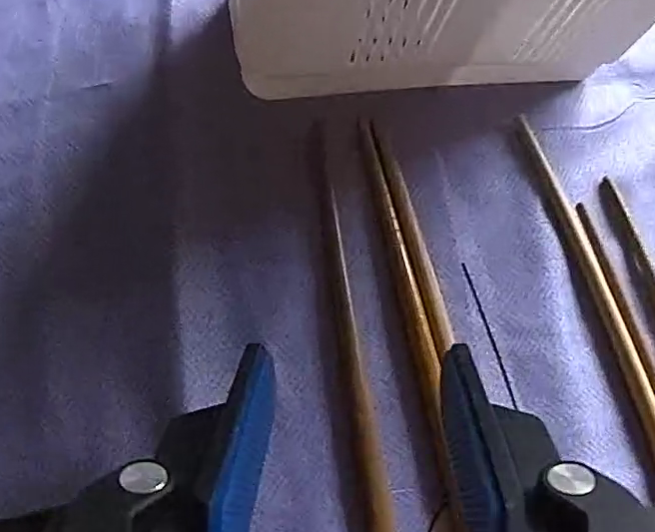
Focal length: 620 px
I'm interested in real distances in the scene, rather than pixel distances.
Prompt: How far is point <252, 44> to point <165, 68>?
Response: About 4.3 cm apart.

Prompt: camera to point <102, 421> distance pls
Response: Looks like 15.3 cm.

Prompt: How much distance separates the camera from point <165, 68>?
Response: Close to 18.3 cm.

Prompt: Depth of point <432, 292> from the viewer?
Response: 17.5 cm.

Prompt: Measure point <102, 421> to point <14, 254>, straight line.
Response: 5.4 cm or so.

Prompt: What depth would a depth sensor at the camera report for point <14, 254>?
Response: It's about 16.0 cm away.

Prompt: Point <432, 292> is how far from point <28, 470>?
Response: Close to 12.4 cm.

